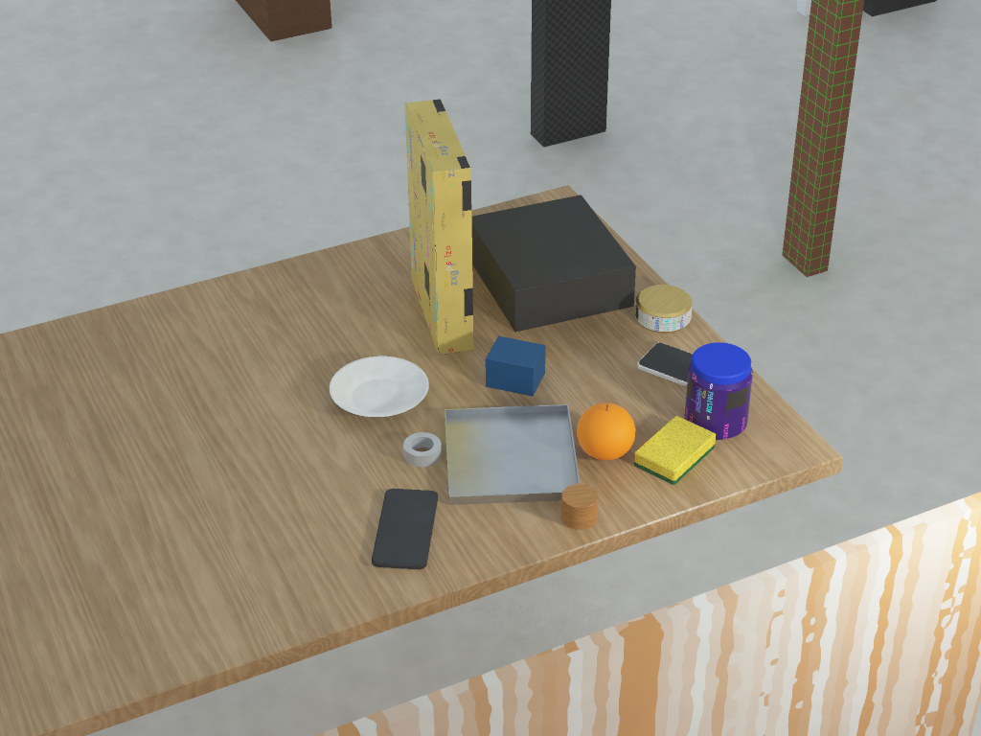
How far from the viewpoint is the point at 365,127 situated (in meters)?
4.77

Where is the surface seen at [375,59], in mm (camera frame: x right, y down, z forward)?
(-341, -909, 5096)

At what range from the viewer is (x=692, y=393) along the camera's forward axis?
2.36 metres

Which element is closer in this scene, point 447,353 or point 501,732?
point 501,732

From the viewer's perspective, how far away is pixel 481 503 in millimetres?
2288

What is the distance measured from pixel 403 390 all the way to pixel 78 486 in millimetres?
475

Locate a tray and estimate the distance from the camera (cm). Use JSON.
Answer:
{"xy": [510, 454], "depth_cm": 236.3}

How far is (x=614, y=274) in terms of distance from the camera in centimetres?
259.6

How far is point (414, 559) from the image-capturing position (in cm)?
219.2

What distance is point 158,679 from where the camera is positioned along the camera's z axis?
204.2 cm

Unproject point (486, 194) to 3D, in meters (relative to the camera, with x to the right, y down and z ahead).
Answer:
(-0.011, -0.452, 4.492)

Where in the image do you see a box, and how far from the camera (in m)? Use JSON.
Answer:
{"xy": [440, 225], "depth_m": 2.416}

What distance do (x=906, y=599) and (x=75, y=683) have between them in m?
0.98

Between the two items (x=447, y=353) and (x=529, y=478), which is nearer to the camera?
(x=529, y=478)

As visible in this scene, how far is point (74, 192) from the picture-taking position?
451.1 centimetres

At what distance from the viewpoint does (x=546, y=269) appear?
2.59m

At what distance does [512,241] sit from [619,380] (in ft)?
1.01

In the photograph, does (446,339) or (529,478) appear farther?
(446,339)

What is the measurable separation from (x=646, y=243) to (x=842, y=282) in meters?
0.49
